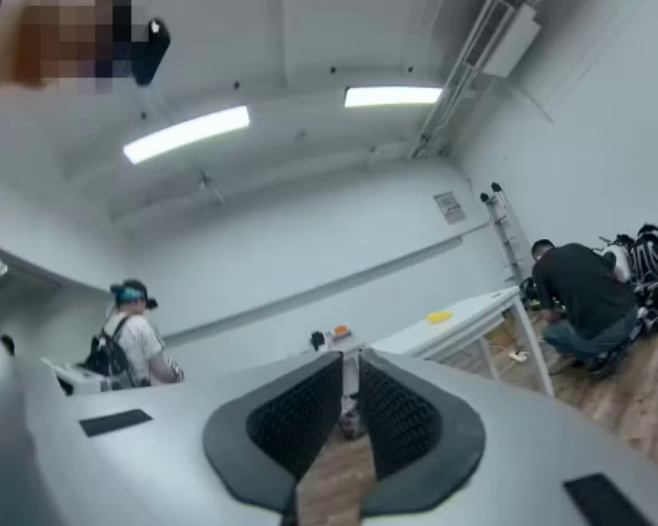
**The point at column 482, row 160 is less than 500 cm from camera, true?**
yes

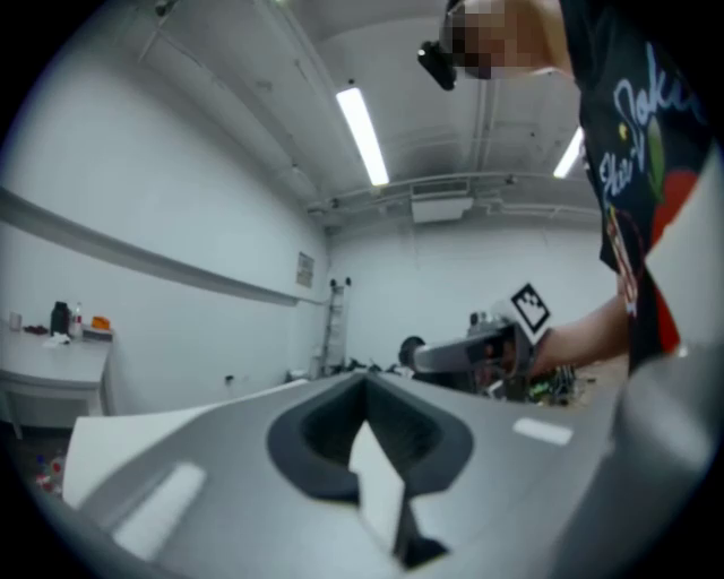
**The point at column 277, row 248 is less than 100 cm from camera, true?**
no

